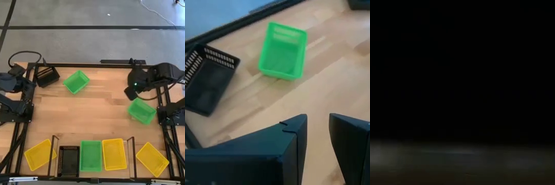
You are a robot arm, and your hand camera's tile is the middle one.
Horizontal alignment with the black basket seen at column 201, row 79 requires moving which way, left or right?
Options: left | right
left
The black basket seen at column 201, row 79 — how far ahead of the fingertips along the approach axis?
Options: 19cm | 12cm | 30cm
30cm
